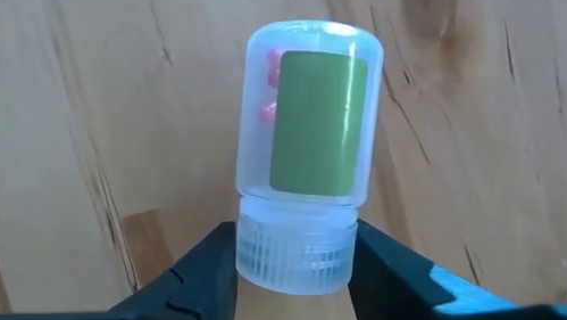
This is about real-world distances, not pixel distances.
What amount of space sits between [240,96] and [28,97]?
6.7cm

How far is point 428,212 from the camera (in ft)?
0.379

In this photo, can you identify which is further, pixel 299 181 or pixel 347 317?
pixel 347 317

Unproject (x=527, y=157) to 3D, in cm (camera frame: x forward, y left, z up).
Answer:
(11.6, -7.4, 0.1)

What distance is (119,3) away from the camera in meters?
0.110

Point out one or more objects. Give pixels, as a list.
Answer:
- clear medicine bottle [314, 126]

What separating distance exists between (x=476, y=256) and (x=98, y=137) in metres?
0.124

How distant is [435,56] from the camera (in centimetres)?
11.4

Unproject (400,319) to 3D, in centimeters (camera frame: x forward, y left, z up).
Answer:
(7.0, -2.2, -3.0)

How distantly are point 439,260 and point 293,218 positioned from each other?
0.190 feet

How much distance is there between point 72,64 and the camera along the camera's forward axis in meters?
0.110

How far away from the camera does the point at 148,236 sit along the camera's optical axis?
113 mm

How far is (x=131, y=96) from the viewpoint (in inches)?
4.37

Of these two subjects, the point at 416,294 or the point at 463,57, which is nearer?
the point at 416,294

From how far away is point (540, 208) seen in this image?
11.7 centimetres

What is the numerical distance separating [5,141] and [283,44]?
0.094 m

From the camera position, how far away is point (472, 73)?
114 millimetres
